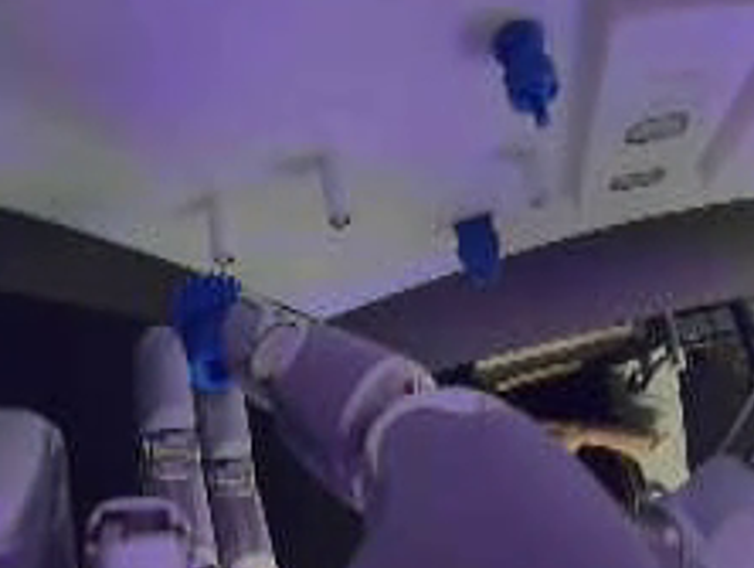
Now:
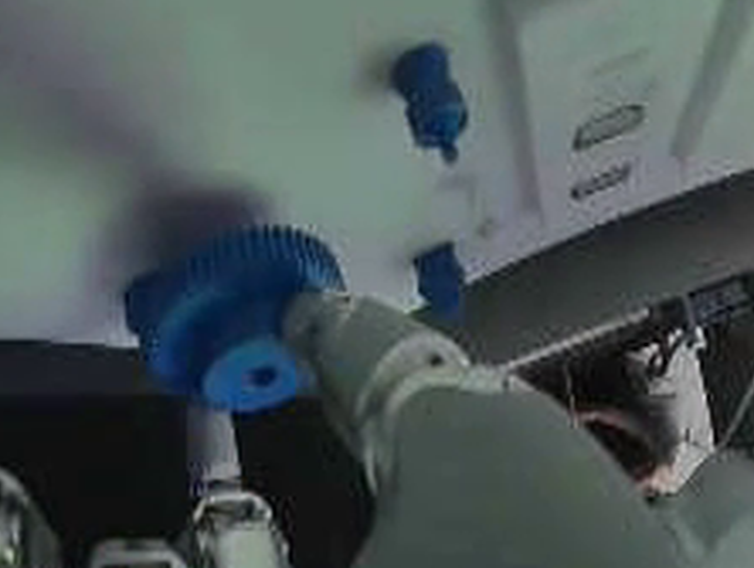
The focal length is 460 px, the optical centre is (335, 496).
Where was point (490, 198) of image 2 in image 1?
[544, 174]
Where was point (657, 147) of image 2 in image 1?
[689, 159]
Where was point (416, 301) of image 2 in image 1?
[452, 264]
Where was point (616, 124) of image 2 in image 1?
[662, 128]
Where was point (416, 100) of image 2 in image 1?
[513, 66]
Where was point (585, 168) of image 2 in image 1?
[628, 164]
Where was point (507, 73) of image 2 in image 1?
[585, 63]
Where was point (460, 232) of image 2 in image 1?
[505, 204]
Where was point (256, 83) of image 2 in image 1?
[376, 14]
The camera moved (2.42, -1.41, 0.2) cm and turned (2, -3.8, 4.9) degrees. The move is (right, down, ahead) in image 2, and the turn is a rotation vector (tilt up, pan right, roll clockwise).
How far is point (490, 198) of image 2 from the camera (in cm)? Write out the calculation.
In image 1: (544, 174)
Lens distortion: too large to triangulate
Estimated depth ≈ 15.6 cm
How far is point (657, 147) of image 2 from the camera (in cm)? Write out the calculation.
In image 1: (689, 159)
Lens distortion: too large to triangulate
Estimated depth ≈ 12.8 cm
